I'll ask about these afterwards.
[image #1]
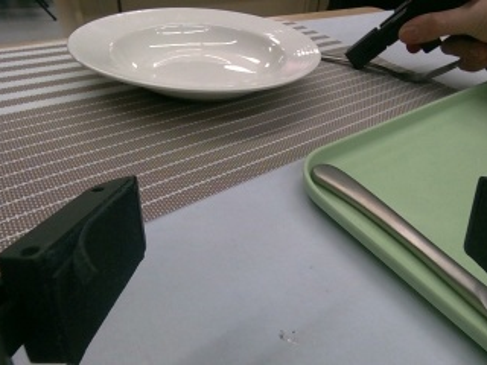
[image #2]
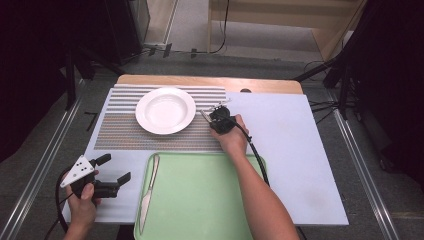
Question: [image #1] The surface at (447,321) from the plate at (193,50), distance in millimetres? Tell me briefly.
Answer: It comes to 319 millimeters.

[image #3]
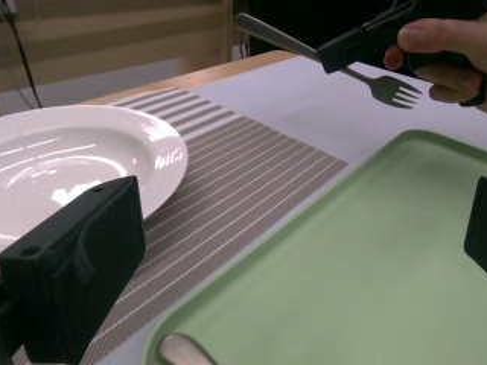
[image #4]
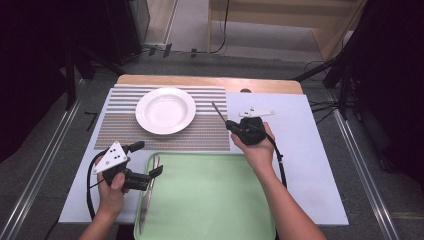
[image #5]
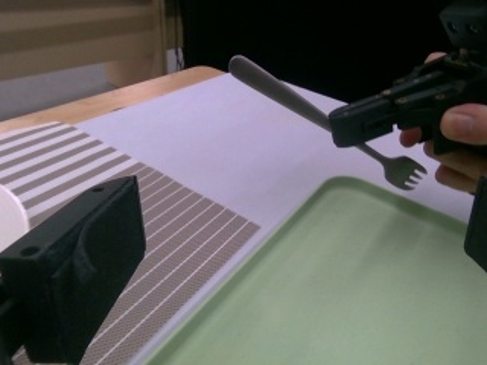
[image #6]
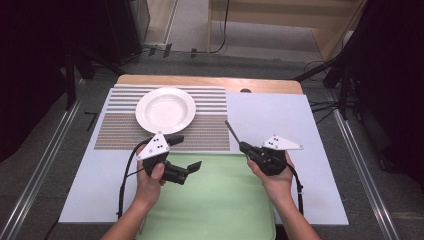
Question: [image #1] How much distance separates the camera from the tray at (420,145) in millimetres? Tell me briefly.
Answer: About 242 millimeters.

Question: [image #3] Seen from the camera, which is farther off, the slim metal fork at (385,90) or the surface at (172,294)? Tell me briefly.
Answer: the slim metal fork at (385,90)

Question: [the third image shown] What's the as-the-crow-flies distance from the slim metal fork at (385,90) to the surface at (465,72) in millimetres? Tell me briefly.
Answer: 63 millimeters or so.

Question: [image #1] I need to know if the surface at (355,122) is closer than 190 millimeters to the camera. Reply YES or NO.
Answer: NO

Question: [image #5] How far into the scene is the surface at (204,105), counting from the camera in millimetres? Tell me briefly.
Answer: Looks like 482 millimeters.

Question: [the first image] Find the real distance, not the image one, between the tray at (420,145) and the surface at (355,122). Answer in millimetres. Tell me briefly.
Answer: roughly 55 millimeters

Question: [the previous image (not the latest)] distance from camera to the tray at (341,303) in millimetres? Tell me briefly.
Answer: Looks like 227 millimeters.

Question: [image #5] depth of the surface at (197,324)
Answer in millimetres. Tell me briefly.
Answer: The camera is 205 millimeters from the surface at (197,324).

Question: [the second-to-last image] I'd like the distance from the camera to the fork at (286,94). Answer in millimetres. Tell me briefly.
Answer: Depth: 208 millimeters.

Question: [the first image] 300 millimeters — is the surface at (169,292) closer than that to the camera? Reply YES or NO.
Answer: YES

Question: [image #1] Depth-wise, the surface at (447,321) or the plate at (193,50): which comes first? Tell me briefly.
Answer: The surface at (447,321), it seems.

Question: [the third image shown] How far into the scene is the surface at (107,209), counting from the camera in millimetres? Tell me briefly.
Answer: 75 millimeters from the camera.

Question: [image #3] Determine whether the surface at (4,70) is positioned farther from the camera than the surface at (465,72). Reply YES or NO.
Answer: YES

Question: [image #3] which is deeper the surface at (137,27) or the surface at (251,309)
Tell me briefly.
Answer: The surface at (137,27), I'd say.

